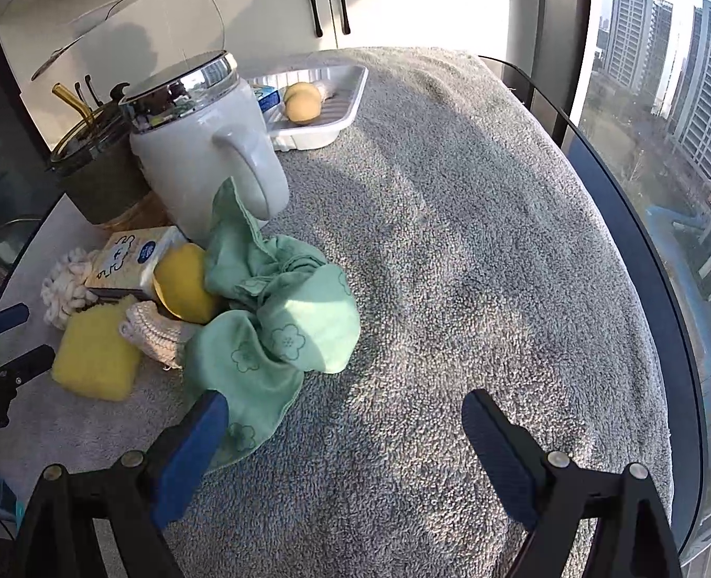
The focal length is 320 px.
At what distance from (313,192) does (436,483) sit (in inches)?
8.02

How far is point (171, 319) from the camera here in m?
0.159

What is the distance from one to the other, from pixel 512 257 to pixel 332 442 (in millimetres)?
149

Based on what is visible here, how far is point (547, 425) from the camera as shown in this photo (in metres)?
0.125

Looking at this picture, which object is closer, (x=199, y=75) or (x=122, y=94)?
(x=199, y=75)

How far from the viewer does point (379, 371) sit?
0.487 ft

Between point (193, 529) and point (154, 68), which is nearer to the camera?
point (193, 529)

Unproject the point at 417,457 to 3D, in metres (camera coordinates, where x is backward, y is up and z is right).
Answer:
(-0.126, -0.073, 0.028)

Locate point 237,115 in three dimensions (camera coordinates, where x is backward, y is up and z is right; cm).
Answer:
(-15.4, 9.9, -6.5)

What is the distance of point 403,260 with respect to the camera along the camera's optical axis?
188 mm

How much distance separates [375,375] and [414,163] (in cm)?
17.7

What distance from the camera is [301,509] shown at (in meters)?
0.115

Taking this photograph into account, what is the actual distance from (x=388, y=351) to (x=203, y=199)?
13.8cm

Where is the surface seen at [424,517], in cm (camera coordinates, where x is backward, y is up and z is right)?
(-10.9, -9.6, 3.1)

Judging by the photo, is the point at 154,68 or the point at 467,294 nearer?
the point at 467,294

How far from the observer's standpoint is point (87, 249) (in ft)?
0.779

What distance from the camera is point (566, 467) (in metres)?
0.061

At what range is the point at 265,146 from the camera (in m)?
0.147

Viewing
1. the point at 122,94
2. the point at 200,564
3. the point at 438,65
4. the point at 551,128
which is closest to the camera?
the point at 200,564

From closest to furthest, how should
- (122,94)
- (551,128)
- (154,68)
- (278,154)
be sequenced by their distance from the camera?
(122,94) → (278,154) → (551,128) → (154,68)

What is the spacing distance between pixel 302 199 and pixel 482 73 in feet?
1.282

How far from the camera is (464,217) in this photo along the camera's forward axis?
0.202m

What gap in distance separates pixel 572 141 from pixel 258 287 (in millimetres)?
369
